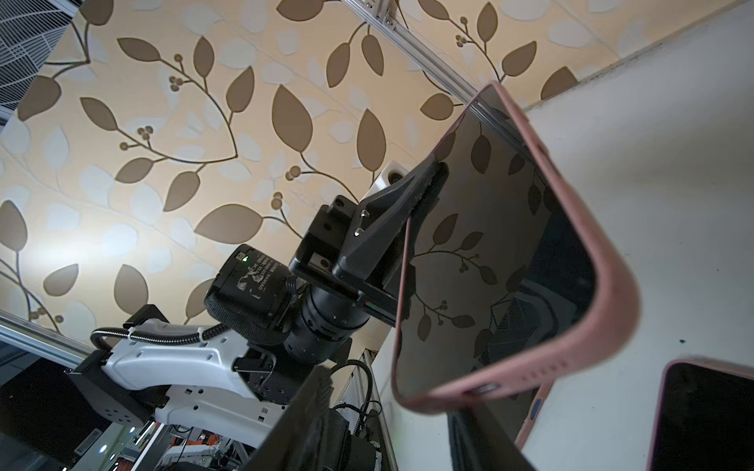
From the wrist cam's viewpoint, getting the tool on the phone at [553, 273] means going up.
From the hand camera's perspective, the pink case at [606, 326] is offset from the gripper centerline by fifty-three millimetres up.
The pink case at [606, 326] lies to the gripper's right.
